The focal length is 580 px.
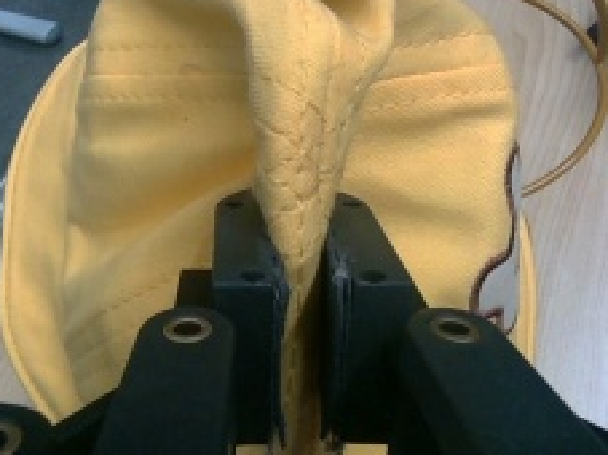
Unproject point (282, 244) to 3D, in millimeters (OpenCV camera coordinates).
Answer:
(-4, 3, 90)

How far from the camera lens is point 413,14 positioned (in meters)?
0.130

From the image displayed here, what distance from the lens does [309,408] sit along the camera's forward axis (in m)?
0.094

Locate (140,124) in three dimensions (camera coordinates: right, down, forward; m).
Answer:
(-0.037, -0.023, 0.128)

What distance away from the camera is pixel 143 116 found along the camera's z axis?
12.7cm

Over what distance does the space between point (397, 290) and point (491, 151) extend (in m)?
0.065

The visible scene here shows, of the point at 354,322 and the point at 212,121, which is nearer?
the point at 354,322

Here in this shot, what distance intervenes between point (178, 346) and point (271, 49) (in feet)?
0.151

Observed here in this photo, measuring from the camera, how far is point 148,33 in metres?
0.121

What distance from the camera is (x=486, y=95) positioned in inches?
5.27

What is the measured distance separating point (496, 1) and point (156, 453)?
60.7 centimetres

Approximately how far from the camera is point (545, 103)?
51.1cm

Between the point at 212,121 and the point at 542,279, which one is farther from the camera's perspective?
the point at 542,279

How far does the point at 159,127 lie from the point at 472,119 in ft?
0.229

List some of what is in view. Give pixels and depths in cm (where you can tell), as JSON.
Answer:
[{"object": "yellow cap", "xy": [295, 140], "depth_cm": 8.8}, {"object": "wire stand", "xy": [603, 62]}]

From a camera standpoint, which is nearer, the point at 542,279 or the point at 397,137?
the point at 397,137

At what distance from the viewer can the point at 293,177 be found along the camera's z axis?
8.9 cm

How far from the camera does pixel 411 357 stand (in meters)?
0.072
